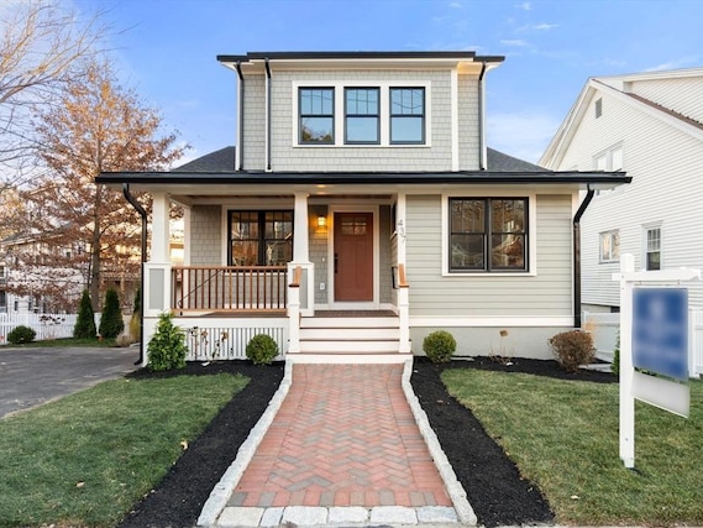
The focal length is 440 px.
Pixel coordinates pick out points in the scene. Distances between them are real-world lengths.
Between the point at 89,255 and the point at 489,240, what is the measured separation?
13715 millimetres

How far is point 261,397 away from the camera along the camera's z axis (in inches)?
240

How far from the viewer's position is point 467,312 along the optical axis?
9.18 metres

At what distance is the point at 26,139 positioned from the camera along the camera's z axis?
893cm

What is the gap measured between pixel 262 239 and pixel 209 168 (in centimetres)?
205

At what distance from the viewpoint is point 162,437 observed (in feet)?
15.0

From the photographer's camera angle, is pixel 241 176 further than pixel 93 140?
No

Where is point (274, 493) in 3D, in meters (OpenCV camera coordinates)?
(-0.59, 1.78, 3.46)

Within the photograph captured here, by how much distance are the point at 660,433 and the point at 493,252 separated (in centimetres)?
522

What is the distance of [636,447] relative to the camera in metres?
4.14

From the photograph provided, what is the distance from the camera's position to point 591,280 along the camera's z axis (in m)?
16.3

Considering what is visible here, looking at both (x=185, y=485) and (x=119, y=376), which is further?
(x=119, y=376)

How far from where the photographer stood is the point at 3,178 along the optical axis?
10.0m

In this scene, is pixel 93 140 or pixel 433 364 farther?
pixel 93 140

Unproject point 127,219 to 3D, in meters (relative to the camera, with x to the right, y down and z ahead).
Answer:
(-7.84, -1.57, 15.81)

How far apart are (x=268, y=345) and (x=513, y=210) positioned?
5716 millimetres

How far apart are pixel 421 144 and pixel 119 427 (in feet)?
26.0

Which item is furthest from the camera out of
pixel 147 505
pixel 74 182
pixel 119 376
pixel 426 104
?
pixel 74 182

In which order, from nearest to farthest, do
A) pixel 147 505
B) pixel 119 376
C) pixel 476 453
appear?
pixel 147 505 < pixel 476 453 < pixel 119 376

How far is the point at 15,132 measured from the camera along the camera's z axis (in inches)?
340

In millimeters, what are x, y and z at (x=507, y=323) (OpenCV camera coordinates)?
(3238, 1228, 9118)

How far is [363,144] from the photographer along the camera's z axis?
9.99 m

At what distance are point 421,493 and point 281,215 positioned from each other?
8.47 metres
